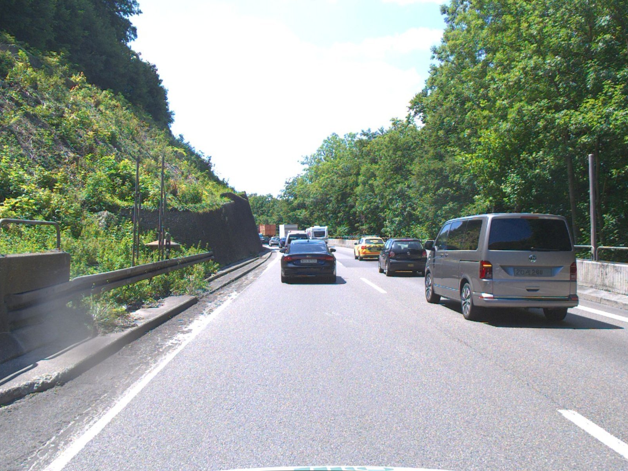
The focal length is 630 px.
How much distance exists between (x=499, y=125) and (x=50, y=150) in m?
19.4

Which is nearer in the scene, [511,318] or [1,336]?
[1,336]

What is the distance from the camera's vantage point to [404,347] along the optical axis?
904 cm

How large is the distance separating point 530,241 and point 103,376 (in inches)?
281

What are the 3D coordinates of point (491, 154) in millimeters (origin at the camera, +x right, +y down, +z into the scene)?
(9458, -4101, 33854)

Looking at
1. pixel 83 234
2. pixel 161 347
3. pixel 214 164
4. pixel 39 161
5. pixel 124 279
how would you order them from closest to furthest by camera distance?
pixel 161 347, pixel 124 279, pixel 83 234, pixel 39 161, pixel 214 164

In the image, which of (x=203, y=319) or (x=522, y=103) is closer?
(x=203, y=319)

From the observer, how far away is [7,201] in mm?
18537

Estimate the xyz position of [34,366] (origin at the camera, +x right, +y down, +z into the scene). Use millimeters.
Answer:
(-3038, 1360, 6883)

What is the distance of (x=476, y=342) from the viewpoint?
9497 mm

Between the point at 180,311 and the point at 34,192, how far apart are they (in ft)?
33.9

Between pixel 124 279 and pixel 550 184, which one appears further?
pixel 550 184

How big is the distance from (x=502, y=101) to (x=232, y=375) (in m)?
26.0

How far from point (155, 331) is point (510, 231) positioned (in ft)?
20.1

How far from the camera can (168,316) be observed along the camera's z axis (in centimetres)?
1122

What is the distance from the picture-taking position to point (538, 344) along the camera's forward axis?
940 cm

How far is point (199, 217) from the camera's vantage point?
26052 millimetres

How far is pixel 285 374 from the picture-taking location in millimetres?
7359

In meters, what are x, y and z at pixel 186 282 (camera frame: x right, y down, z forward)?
(-3.23, 1.14, 16.05)

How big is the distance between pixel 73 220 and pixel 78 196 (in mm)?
3911

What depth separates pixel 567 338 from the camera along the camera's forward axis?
9979mm

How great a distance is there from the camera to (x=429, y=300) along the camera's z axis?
15.9 metres

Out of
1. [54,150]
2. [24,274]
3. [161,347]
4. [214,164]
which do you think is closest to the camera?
[24,274]
